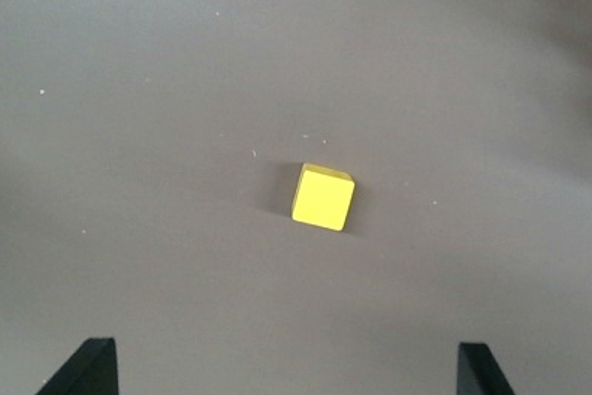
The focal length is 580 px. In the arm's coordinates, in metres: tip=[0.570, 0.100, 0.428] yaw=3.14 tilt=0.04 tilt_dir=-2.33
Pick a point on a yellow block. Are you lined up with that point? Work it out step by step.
Yellow block: at (325, 189)
Where the gripper would land: (304, 174)
Gap right in the picture ~ 0.019 m
Gap up in the picture ~ -0.014 m
Picture right, in the arm's axes = (cos(yaw), sin(yaw)) = (cos(3.14), sin(3.14)) = (-1.000, 0.002)
Picture up, in the arm's axes = (-sin(yaw), cos(yaw)) = (-0.002, -1.000)
Move = gap right * picture right + gap up * picture up = 0.019 * (-1.000, 0.002) + (-0.014) * (-0.002, -1.000) = (-0.019, 0.014) m
Target = tip + move = (0.570, 0.100) + (-0.019, 0.014) = (0.551, 0.114) m
Length of the move = sqrt((-0.019)**2 + 0.014**2) = 0.024 m
Lined up (within 0.02 m)? 0.024 >= 0.02, so no
